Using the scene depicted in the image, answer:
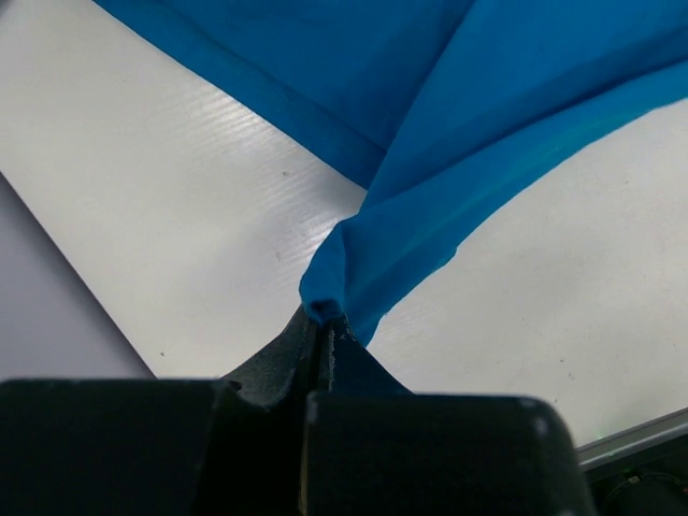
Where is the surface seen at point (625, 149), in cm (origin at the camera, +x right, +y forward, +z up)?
(17.5, 25.8, 6.9)

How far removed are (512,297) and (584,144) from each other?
10.7 cm

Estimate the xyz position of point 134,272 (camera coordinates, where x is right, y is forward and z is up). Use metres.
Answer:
(-0.136, 0.275, -0.008)

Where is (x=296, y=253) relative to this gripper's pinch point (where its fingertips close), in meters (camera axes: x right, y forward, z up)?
(-0.024, 0.124, 0.023)

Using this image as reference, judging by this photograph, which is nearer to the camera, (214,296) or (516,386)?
(214,296)

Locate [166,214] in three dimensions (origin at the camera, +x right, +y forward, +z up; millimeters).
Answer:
(-110, 262, 29)

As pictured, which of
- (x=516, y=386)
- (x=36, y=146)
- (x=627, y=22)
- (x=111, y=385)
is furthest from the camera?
(x=516, y=386)

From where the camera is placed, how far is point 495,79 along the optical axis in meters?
0.23

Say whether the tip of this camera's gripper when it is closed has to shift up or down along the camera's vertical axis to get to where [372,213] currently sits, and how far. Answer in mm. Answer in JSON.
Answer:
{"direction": "up", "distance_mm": 44}

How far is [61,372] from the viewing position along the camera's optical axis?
11.80 inches

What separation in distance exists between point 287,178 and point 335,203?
0.109 feet

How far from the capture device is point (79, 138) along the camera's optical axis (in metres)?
0.24

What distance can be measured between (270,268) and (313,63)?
126 millimetres

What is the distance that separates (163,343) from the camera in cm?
29.4

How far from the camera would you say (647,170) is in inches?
10.34

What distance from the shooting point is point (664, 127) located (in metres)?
0.25

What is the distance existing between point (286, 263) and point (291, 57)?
0.12 metres

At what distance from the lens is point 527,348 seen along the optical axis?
0.31 m

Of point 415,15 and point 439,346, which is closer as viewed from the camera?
point 415,15

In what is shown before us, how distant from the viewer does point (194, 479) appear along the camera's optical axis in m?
0.03

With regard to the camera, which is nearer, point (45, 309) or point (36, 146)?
point (36, 146)

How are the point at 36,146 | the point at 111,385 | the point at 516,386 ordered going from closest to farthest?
the point at 111,385
the point at 36,146
the point at 516,386

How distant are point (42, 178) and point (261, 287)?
147mm

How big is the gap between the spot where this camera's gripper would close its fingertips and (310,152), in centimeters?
13.2

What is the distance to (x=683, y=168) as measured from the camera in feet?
0.86

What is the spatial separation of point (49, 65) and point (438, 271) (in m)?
0.26

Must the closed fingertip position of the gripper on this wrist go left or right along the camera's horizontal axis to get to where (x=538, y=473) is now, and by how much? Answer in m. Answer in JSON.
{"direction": "right", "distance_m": 0.020}
